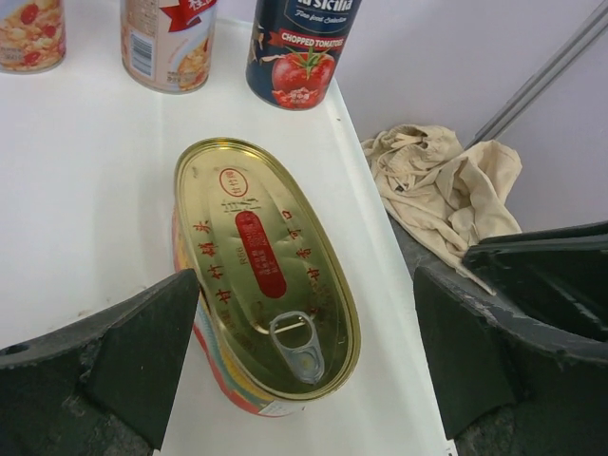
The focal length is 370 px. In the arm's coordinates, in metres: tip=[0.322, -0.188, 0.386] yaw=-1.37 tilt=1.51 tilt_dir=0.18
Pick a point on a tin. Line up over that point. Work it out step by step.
Tin: at (277, 332)
Where the gripper would land: (281, 305)
Offset right in the image ≈ -0.002 m
Offset up in the image ≈ -0.013 m
Image right, in the arm's axes = (cos(yaw), sin(yaw)) = (cos(-1.37), sin(-1.37)) = (0.199, -0.980)
Image up, in the arm's axes = (-sin(yaw), cos(yaw)) = (0.980, 0.199)
Move = offset right · image right + offset up · image up = -0.002 · (0.199, -0.980) + (-0.013) · (0.980, 0.199) = (-0.013, -0.001) m
Target = tip + move = (0.322, -0.188) + (-0.013, -0.001) = (0.309, -0.189) m
Distance to move = √((-0.013)² + (-0.001)²) = 0.013 m
Lined up before moving (within 0.02 m)? 0.013 < 0.02, so yes
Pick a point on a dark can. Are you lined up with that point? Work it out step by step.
Dark can: at (298, 37)
Where the gripper would land: (281, 305)
Offset right in the image ≈ -0.004 m
Offset up in the image ≈ 0.190 m
Image right, in the arm's axes = (cos(yaw), sin(yaw)) = (cos(-1.37), sin(-1.37)) = (0.199, -0.980)
Image up, in the arm's axes = (-sin(yaw), cos(yaw)) = (0.980, 0.199)
Move = offset right · image right + offset up · image up = -0.004 · (0.199, -0.980) + 0.190 · (0.980, 0.199) = (0.185, 0.042) m
Target = tip + move = (0.322, -0.188) + (0.185, 0.042) = (0.507, -0.146) m
Distance to move = √(0.185² + 0.042²) = 0.190 m
Lined up (within 0.02 m)? 0.190 ≥ 0.02, so no
